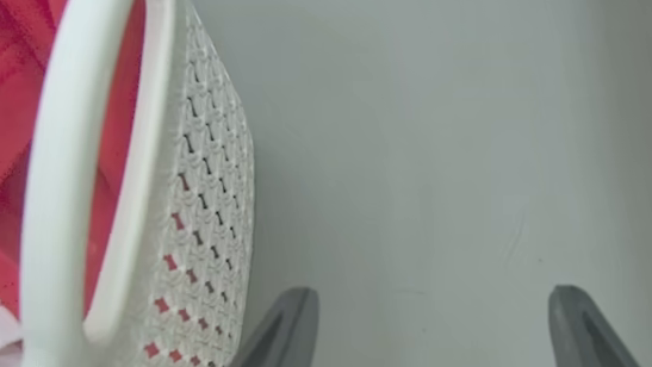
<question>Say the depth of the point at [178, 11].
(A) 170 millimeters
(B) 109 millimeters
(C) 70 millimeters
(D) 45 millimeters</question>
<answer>(A) 170 millimeters</answer>
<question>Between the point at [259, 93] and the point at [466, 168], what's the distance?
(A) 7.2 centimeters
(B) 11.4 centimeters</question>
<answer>(B) 11.4 centimeters</answer>
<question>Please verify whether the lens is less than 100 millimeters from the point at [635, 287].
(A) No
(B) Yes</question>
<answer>(A) No</answer>
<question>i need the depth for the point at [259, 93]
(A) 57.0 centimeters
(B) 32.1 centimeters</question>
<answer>(B) 32.1 centimeters</answer>
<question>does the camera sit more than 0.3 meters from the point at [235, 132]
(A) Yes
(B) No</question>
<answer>(B) No</answer>
